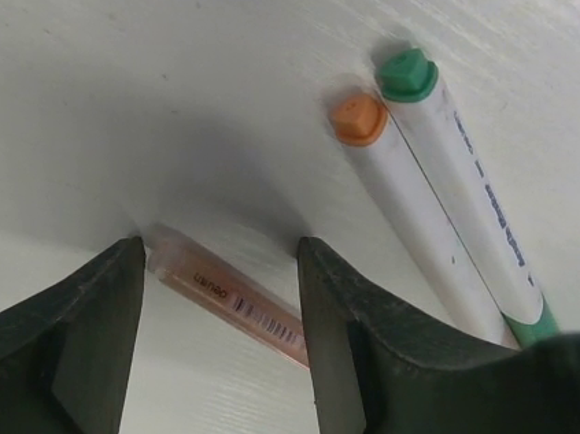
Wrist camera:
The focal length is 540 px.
> Based on this photo, what's the distance between the table at x=210, y=18 and the peach pen at x=235, y=303 (centimeters)? No need to be exact.
8 centimetres
> Camera distance of the table at x=210, y=18 (centimeters)? No need to be exact.
11 centimetres
> What's the z-distance of the peach pen at x=235, y=303 from the camera (centimeters)? No need to be exact.
16 centimetres
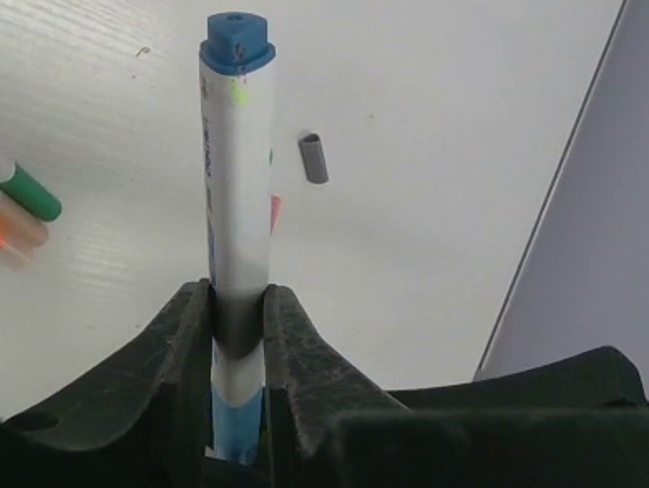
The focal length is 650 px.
> Based on this photo, what's the distance between the surface at x=475, y=273 and the white pen barrel at x=238, y=170 (centimeters)? No need to be exact.
51 centimetres
> Camera distance of the white pen barrel at x=238, y=170 (centimeters)? No need to be exact.
11 centimetres
> What's the z-distance of the surface at x=107, y=105 from the camera (centimeters)? No need to be exact.
30 centimetres
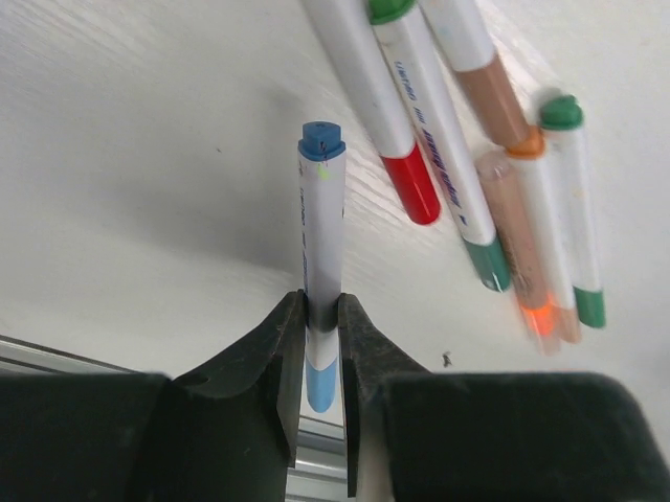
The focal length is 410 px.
> Based on this photo, what's the distance between the blue-capped pen at x=322, y=231 and the surface at x=362, y=373 (centimeters)? No need to be exact.
5 centimetres
> Camera distance of the blue-capped pen at x=322, y=231 (centimeters)? No need to be exact.
12 centimetres
> What's the z-distance of the surface at x=361, y=184 from the camera (centimeters)? No need to be exact.
14 centimetres
